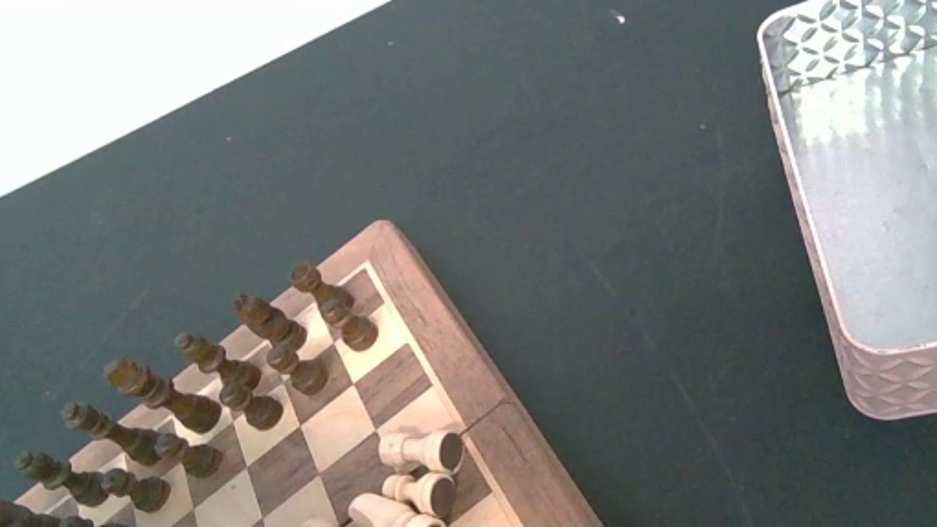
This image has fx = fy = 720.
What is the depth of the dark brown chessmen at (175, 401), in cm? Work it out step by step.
True span: about 5.4 cm
Edges: (106, 367), (215, 421)
Apparent span = sqrt((215 - 106)^2 + (421 - 367)^2) = 122 px
Depth = focal length * true span / apparent span = 720 * 5.4 / 122 = 31.9 cm
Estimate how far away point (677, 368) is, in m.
0.294
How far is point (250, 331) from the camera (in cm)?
36.7
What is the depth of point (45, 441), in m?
0.427
